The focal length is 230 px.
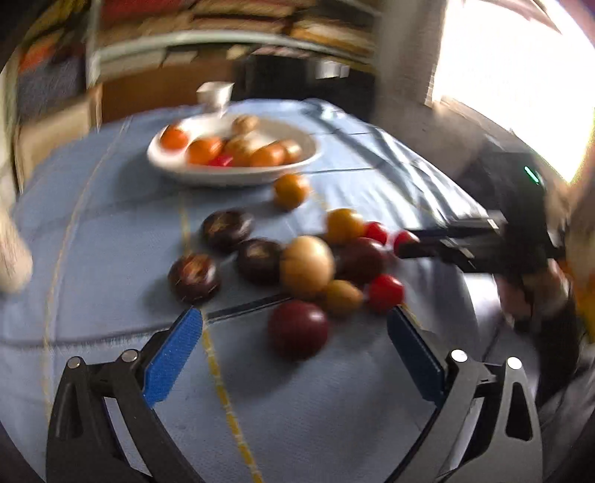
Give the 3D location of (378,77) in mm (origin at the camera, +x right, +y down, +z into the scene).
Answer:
(645, -1293, 1321)

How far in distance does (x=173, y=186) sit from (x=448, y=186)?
49.3 cm

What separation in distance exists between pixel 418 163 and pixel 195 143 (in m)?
0.444

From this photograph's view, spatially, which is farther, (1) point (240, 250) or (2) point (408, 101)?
(2) point (408, 101)

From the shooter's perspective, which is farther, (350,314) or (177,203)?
(177,203)

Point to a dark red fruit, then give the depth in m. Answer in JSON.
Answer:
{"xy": [298, 329], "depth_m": 0.125}

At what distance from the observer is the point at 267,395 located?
4.62 inches

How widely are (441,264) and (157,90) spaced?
1.389 metres

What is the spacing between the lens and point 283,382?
0.125m

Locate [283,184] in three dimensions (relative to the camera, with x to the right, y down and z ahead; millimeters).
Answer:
(-11, -62, 228)

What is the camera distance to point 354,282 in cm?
18.1

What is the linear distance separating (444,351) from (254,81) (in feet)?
4.505

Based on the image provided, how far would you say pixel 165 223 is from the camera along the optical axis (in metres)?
0.206

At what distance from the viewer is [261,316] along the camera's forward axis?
159mm

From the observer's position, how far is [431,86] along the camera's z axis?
3.255 feet

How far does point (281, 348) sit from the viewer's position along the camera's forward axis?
0.123m

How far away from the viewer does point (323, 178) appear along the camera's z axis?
0.318 metres

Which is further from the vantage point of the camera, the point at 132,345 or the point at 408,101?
the point at 408,101
